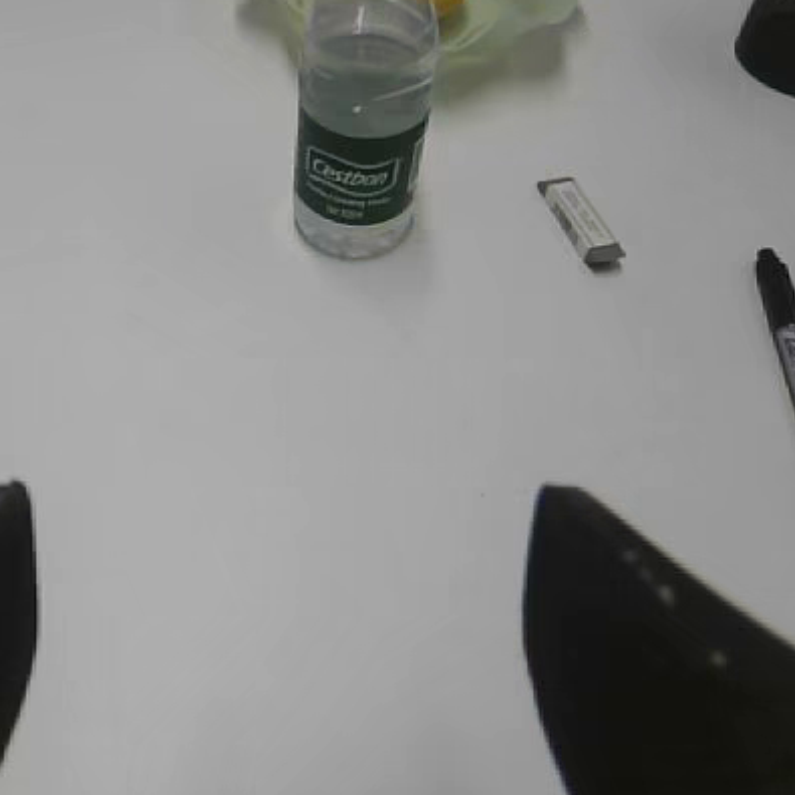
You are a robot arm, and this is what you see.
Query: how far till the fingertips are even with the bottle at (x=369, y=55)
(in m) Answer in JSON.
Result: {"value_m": 0.31}
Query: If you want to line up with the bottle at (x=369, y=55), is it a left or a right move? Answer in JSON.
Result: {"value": "right"}
